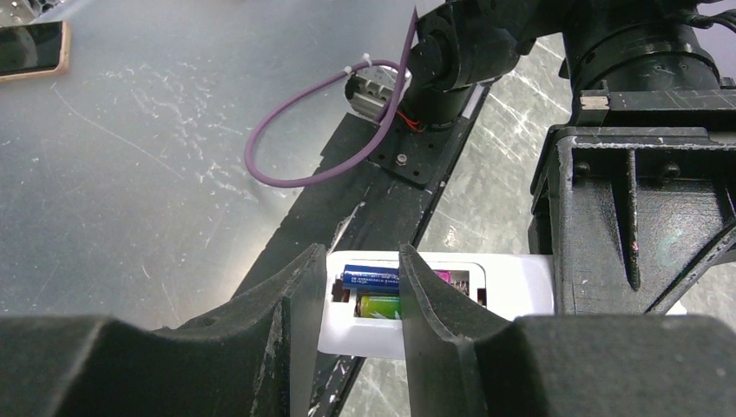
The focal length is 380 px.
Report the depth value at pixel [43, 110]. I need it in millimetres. It's 385 mm away.
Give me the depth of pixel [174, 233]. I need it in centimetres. It's about 34.2 cm away.
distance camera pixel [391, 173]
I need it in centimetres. That's 39.4 cm.
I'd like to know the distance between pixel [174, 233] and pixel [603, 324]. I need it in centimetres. Looks like 37.0 cm.
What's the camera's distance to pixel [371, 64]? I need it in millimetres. The depth is 458 mm.
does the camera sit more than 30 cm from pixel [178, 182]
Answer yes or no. Yes.
